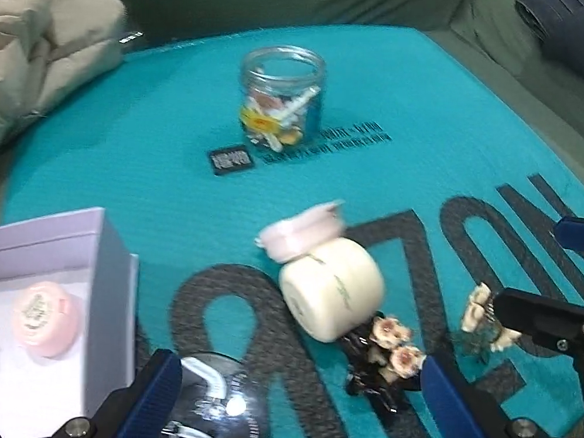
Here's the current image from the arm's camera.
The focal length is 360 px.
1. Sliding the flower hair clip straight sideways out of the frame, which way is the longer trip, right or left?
left
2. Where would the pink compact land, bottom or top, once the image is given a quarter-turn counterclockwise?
bottom
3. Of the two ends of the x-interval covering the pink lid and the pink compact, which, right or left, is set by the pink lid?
right
